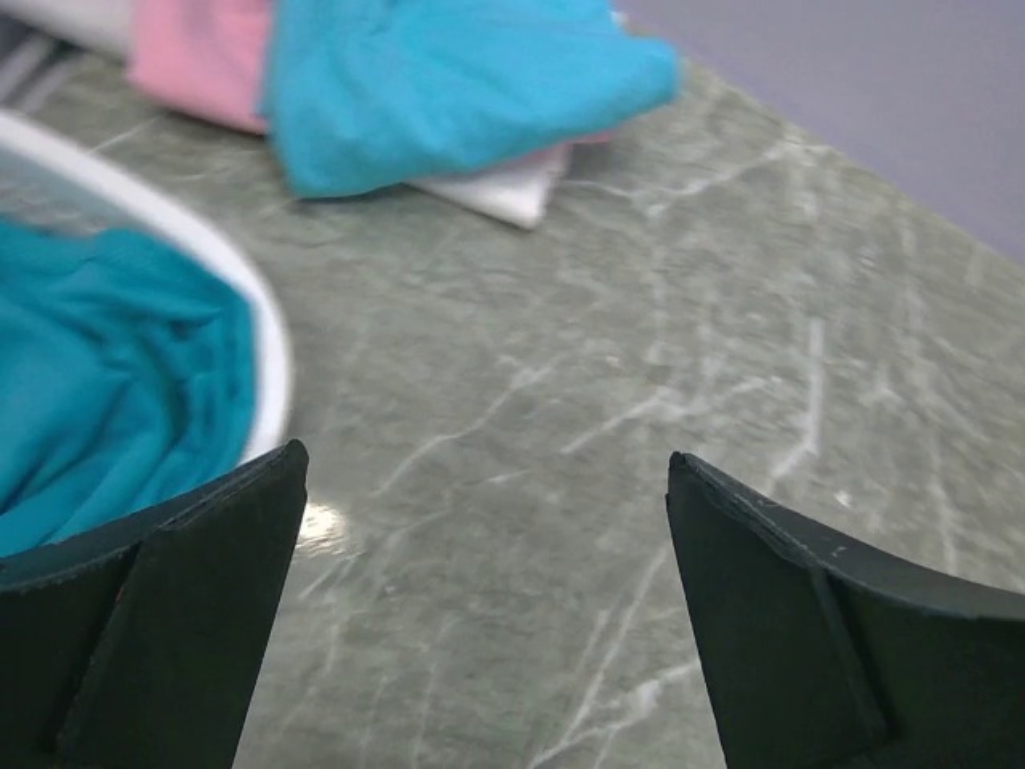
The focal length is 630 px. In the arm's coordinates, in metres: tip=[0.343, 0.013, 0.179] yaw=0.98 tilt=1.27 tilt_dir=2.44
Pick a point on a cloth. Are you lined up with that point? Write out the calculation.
Cloth: pixel (389, 92)
Spot straight below the gripper: (374, 542)
Gap right in the image ≈ -0.023 m, ignoring height (the point only appears right of the landing spot because of the viewpoint)
Gap up in the image ≈ 0.206 m
Image right, in the arm's axes = (cos(yaw), sin(yaw)) = (cos(0.98), sin(0.98)) = (0.557, 0.830)
Image up, in the arm's axes = (-sin(yaw), cos(yaw)) = (-0.830, 0.557)
Move = gap right · image right + gap up · image up = -0.023 · (0.557, 0.830) + 0.206 · (-0.830, 0.557) = (-0.184, 0.096) m
Target = tip + move = (0.343, 0.013) + (-0.184, 0.096) = (0.159, 0.109) m
Length of the move = √((-0.184)² + 0.096²) = 0.208 m
Lined up (within 0.02 m)? 0.208 ≥ 0.02, so no
